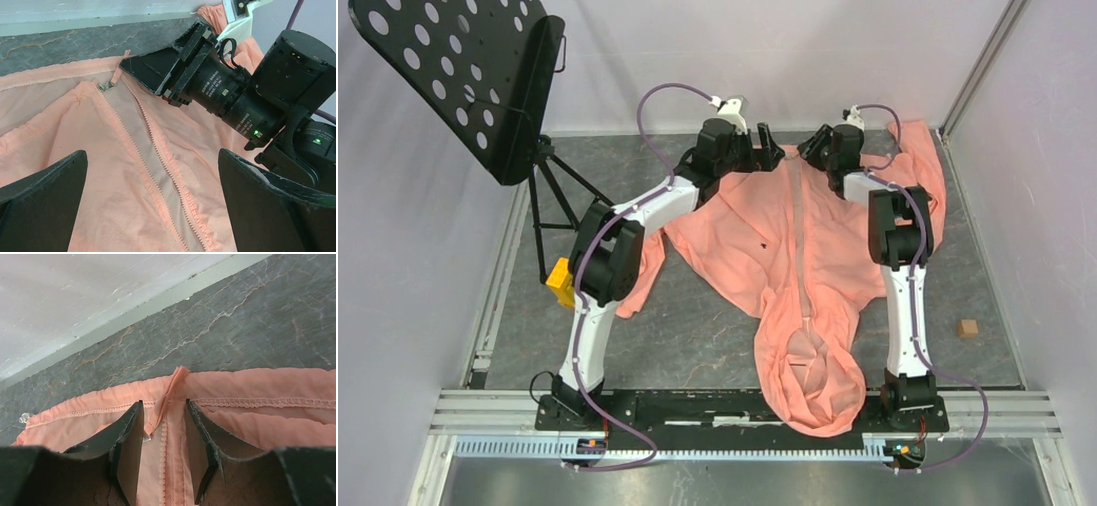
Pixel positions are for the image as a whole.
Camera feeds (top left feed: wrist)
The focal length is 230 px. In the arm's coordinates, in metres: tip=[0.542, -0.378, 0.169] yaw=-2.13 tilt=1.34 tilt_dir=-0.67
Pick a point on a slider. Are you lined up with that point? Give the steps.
Slider: pixel (104, 87)
Where the gripper would land if lowered vertically: (99, 187)
Error right in the image: about -0.006 m (measured parallel to the ground, though from here the point appears right of the landing spot)
Error up in the image: about 0.136 m
Image right, in the arm's axes = (cos(yaw), sin(yaw)) = (cos(-2.13), sin(-2.13)) = (-0.531, -0.848)
Image up, in the arm's axes = (-sin(yaw), cos(yaw)) = (0.848, -0.531)
Move = error right * image right + error up * image up = -0.006 * (-0.531, -0.848) + 0.136 * (0.848, -0.531) = (0.119, -0.067) m
Target = tip + move = (0.542, -0.378) + (0.119, -0.067) = (0.661, -0.445) m
Distance to move = sqrt(0.119^2 + (-0.067)^2) = 0.137 m
Lined up (within 0.02 m)? 0.137 >= 0.02, so no
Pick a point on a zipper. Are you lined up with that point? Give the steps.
Zipper: pixel (160, 156)
Where the gripper would land if lowered vertically: (99, 187)
Error right in the image: about 0.082 m
Error up in the image: about 0.049 m
Image right, in the arm's axes = (cos(yaw), sin(yaw)) = (cos(-2.13), sin(-2.13)) = (-0.531, -0.848)
Image up, in the arm's axes = (-sin(yaw), cos(yaw)) = (0.848, -0.531)
Move = error right * image right + error up * image up = 0.082 * (-0.531, -0.848) + 0.049 * (0.848, -0.531) = (-0.002, -0.096) m
Target = tip + move = (0.542, -0.378) + (-0.002, -0.096) = (0.540, -0.474) m
Distance to move = sqrt((-0.002)^2 + (-0.096)^2) = 0.096 m
Lined up (within 0.02 m)? 0.096 >= 0.02, so no
